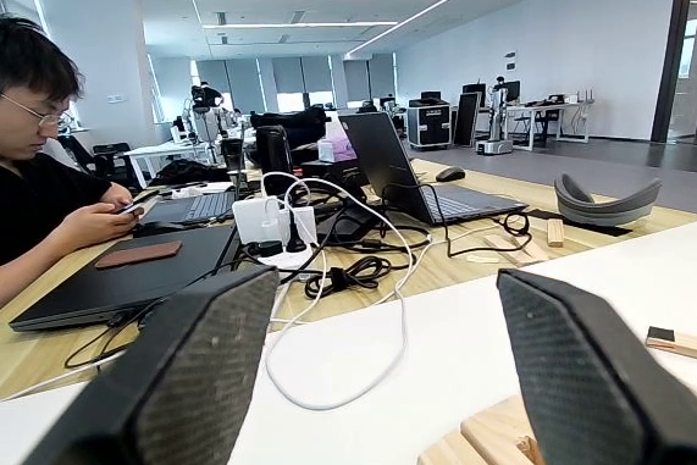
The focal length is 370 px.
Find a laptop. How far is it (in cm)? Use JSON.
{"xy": [95, 294], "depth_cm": 51.5}
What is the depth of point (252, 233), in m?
0.634
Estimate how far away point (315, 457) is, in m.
0.266
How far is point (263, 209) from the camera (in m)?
0.621
